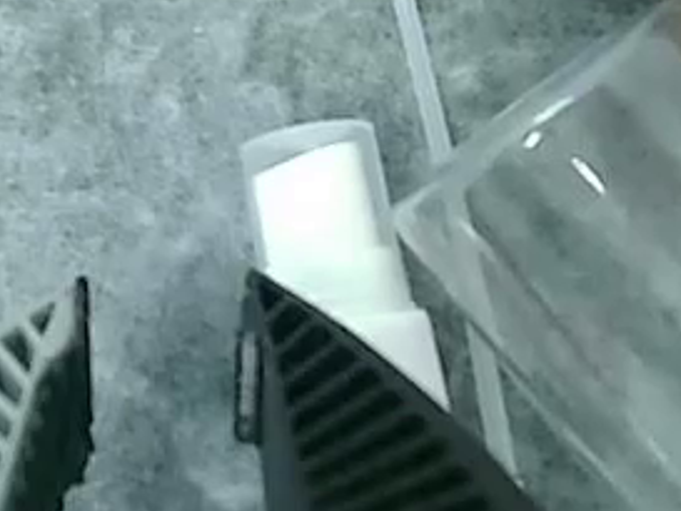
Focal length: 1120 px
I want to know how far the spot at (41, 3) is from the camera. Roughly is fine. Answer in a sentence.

Its depth is about 146 millimetres.

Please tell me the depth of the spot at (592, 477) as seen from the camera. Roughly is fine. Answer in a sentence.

It's 143 millimetres away.

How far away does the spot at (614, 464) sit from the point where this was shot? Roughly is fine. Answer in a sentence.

I'd say 143 millimetres.

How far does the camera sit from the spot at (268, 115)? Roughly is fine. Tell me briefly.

146 millimetres.

